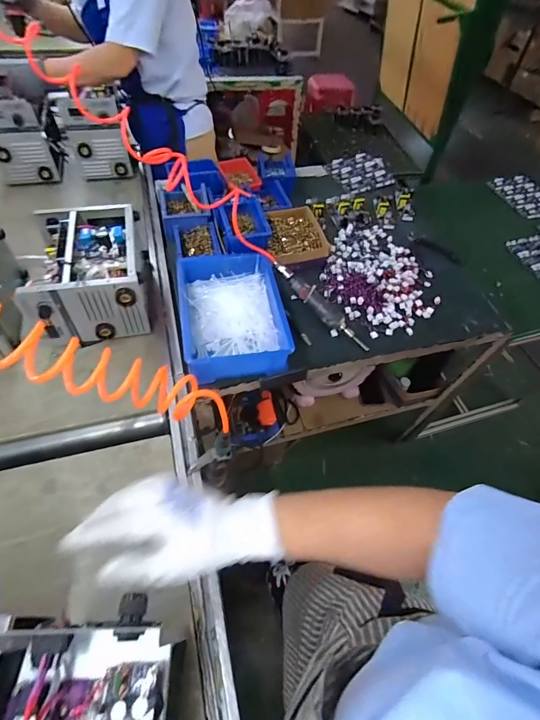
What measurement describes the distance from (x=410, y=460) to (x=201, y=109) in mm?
1488

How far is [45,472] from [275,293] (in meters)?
0.547

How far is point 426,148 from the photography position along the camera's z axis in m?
2.035

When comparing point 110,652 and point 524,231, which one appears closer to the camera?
point 110,652

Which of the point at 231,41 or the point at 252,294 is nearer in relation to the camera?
the point at 252,294

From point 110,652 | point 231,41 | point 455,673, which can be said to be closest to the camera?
point 455,673

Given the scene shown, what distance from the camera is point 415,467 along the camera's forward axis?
56.91 inches

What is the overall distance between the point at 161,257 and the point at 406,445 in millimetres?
1158

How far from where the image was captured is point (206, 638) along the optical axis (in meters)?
0.505

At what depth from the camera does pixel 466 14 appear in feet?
5.278

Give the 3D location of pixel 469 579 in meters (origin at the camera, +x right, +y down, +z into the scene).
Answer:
(0.137, 0.151, 0.247)

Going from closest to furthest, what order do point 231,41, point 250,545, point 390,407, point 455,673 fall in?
point 455,673 → point 250,545 → point 390,407 → point 231,41

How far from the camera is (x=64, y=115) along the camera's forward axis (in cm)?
104.3

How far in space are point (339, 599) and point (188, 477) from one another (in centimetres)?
30.4

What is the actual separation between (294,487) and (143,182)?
121.9 cm

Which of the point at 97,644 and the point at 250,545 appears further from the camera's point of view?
the point at 97,644

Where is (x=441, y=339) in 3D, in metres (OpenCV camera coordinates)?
(0.398, -0.047, 0.831)

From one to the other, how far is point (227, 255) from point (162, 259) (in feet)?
0.778

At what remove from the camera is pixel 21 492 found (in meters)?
0.601

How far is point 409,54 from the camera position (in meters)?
2.085

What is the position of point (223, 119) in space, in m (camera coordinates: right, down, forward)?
(-0.298, -1.532, 2.277)

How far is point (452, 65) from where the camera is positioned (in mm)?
1781

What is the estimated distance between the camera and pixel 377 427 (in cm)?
143.9
